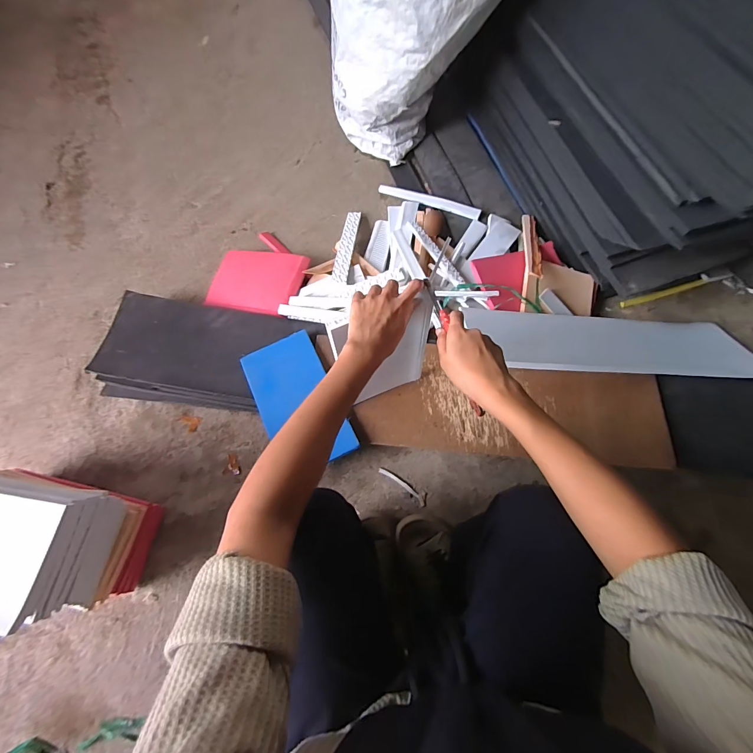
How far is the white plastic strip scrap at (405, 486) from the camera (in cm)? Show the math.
Edge pixels: (380, 467), (426, 504)
Actual size ≈ 11.9 cm
Apparent size = √((426 − 380)² + (504 − 467)²) = 59 px
Focal length ≈ 360 px
Distance from the camera = focal length × actual size / apparent size = 360 × 11.9 / 59 = 72.6 cm
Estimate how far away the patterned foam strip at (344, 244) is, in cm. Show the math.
Edge pixels: (354, 211), (338, 284)
Actual size ≈ 18.7 cm
Apparent size = √((354 − 338)² + (284 − 211)²) = 75 px
Distance from the camera = focal length × actual size / apparent size = 360 × 18.7 / 75 = 89.8 cm
